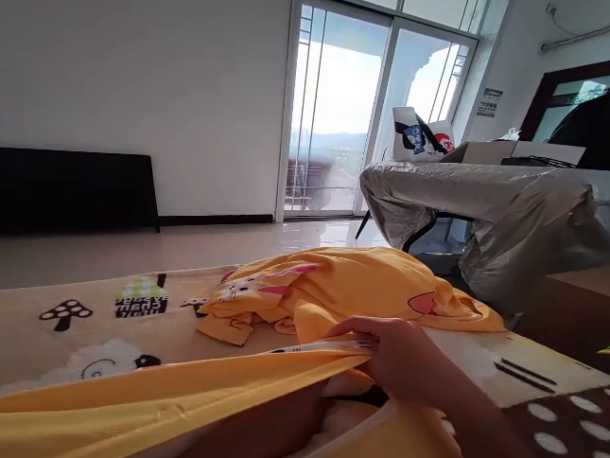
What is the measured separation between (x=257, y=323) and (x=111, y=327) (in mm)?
271

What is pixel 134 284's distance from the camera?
701 mm

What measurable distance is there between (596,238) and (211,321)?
42.82 inches

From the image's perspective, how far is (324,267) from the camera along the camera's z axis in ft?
1.87

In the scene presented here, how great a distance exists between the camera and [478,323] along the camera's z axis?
0.59 meters

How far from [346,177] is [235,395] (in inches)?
189.41

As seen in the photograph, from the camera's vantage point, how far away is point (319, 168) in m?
3.13

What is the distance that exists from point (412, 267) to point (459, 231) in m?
1.85

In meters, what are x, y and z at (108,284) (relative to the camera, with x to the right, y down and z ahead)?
(-0.475, 0.176, 0.691)

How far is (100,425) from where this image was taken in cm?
17.1

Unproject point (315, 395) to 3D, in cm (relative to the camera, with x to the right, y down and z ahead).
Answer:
(0.9, 18.8, 24.3)

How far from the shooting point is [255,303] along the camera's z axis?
525 millimetres

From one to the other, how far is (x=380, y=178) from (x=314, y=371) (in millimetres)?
1442

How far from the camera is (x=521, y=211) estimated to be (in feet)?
3.23

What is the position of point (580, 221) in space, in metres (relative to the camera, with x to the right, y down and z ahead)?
(0.758, -0.023, 0.895)

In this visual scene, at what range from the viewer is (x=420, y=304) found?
0.57m

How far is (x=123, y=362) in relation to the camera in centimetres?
42.7
